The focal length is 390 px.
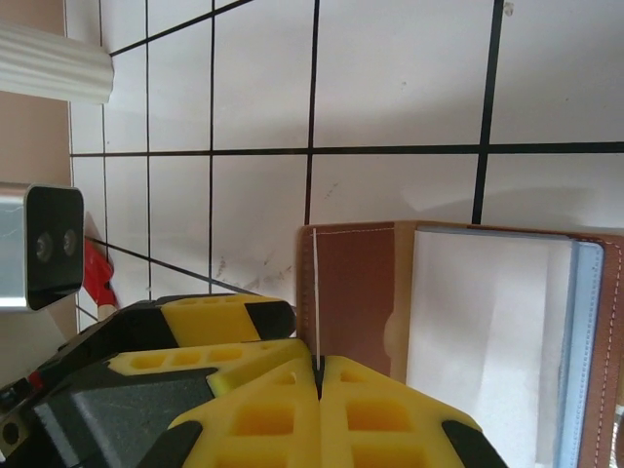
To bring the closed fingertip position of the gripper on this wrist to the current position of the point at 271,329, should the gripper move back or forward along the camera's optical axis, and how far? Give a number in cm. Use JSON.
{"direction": "forward", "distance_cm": 9.2}

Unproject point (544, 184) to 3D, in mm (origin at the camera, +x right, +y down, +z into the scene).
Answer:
(93, -21, 153)

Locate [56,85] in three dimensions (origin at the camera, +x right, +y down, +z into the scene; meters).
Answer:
(-0.244, -0.146, 0.363)

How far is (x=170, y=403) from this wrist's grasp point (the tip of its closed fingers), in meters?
0.04

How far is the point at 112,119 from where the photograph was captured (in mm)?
403

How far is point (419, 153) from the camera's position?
186 mm

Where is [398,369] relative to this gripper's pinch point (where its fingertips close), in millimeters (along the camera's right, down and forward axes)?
(40, 29, 94)

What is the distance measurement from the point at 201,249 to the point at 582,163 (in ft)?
0.85

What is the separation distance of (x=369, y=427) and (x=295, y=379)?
0.02m

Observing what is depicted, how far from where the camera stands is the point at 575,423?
14.8cm

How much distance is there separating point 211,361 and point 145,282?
29.8 centimetres

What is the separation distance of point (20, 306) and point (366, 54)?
18.7 cm

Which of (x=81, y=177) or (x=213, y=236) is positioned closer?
(x=213, y=236)

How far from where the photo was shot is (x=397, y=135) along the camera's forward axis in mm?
193

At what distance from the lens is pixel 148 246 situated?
37.3cm

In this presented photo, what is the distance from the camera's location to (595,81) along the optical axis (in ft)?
0.46

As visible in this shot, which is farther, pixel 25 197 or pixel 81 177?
pixel 81 177

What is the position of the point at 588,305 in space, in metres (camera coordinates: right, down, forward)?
(0.106, 0.026, 0.146)

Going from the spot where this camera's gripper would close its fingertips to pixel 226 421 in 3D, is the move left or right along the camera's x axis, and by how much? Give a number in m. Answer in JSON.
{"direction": "left", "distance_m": 0.016}

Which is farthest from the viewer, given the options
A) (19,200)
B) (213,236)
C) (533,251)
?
(213,236)

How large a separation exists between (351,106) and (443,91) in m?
0.05

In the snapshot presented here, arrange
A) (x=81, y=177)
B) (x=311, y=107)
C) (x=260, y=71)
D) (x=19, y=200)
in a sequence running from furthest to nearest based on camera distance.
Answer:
1. (x=81, y=177)
2. (x=260, y=71)
3. (x=311, y=107)
4. (x=19, y=200)

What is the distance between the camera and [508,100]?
15.9 cm

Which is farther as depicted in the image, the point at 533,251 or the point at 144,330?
the point at 144,330

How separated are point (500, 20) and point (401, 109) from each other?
0.05 m

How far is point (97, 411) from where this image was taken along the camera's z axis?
0.340 feet

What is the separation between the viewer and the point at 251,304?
183 mm
